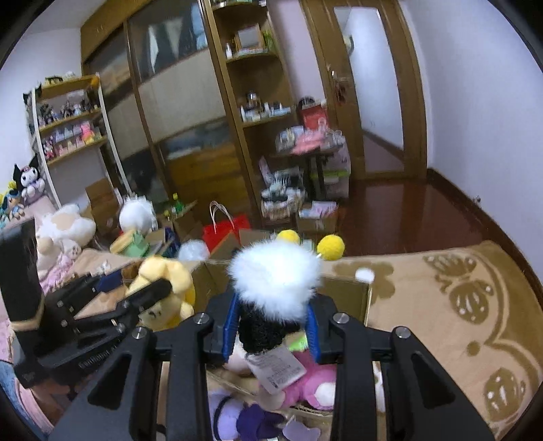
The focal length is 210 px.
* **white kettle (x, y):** not visible
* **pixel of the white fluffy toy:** (x=275, y=275)
